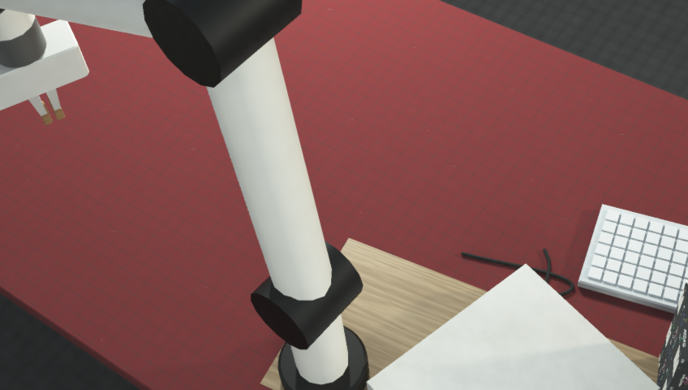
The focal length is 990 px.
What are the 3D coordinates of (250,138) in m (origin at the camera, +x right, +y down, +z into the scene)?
(-0.080, -0.048, 0.841)

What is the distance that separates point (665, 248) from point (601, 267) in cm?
9.0

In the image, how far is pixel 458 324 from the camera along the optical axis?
1198 mm

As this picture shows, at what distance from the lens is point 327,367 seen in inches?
45.65

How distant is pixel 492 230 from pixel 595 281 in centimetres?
15.5

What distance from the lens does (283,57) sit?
157.5cm

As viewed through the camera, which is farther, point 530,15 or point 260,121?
point 530,15

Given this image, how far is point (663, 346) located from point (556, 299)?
13.6 centimetres

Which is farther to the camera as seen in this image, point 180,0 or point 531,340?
point 531,340

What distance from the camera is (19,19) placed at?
112.5 cm

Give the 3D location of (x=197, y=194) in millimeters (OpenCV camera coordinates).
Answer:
(-211, -1, 1425)

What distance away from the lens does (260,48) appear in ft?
2.525

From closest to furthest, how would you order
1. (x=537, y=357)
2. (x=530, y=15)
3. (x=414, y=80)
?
(x=537, y=357)
(x=414, y=80)
(x=530, y=15)

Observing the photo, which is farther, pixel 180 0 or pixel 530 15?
pixel 530 15

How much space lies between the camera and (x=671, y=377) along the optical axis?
1.066 m

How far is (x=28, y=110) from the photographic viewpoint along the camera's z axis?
1.554 m

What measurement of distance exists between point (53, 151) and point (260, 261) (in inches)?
15.46

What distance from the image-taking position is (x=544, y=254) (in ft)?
4.299

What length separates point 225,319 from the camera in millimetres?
1297

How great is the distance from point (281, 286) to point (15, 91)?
436mm

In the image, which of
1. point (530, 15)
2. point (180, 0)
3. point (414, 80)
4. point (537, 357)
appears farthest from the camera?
point (530, 15)

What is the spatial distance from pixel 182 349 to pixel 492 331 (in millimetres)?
397

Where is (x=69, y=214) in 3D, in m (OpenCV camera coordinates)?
(-0.395, 0.027, 1.424)
